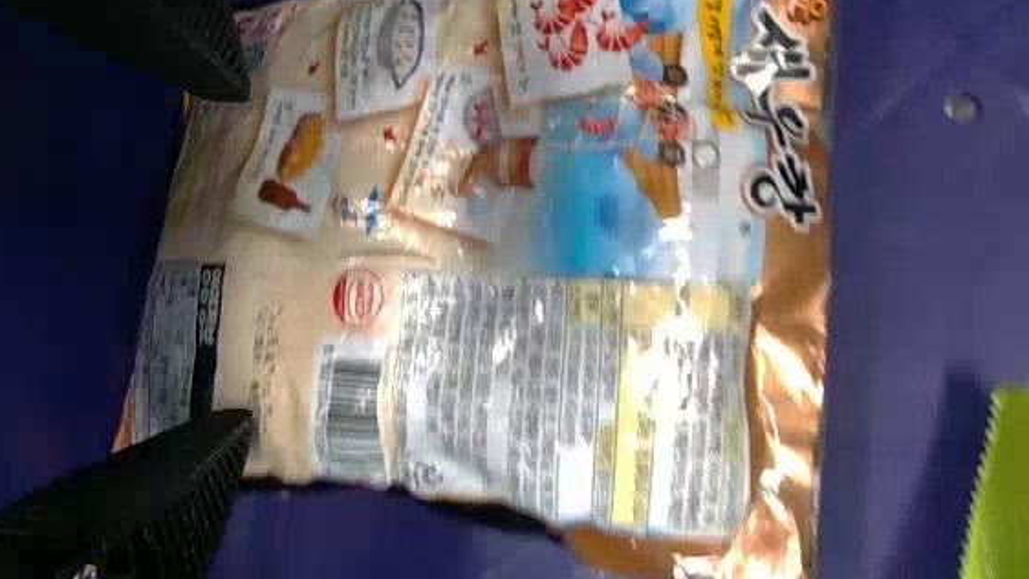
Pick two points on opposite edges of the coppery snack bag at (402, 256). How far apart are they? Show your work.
Real span ≈ 18.3 cm
Edges: (160, 244), (826, 278)
Span in the image = √((826 - 160)² + (278 - 244)²) = 667 px
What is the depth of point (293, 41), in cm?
20.6
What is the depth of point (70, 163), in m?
0.199
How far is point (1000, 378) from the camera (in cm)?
18.1
